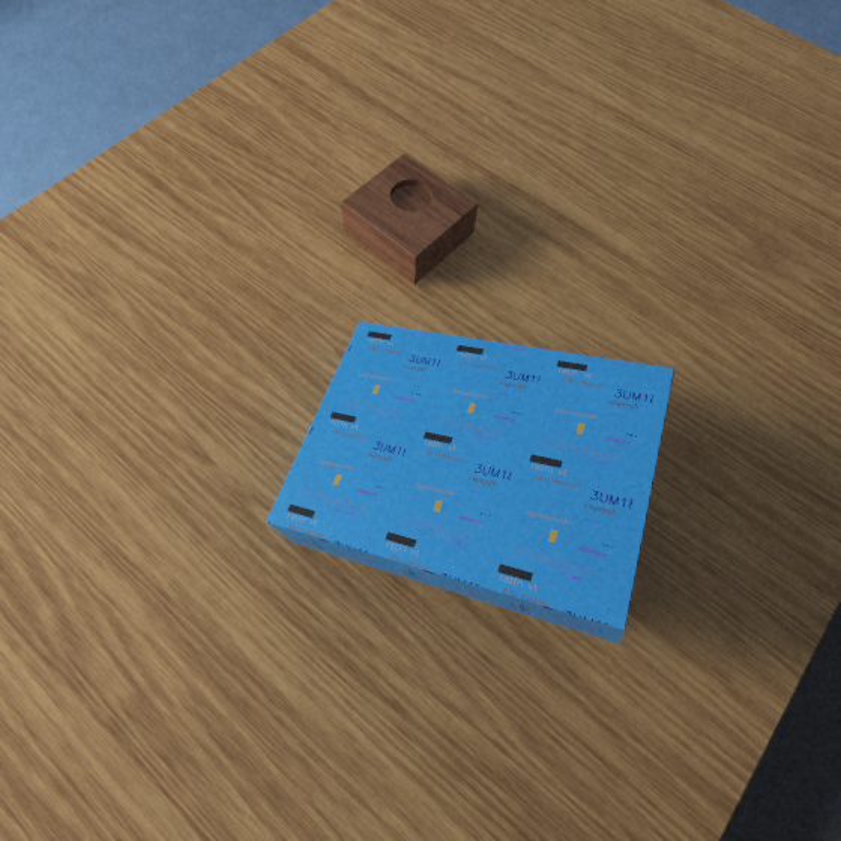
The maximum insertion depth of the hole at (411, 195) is 0.7 cm.
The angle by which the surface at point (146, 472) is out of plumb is 90°.
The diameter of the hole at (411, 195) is 3.6 cm.
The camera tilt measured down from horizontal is 66°.
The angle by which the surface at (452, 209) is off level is 0°.
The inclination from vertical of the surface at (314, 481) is 74°.
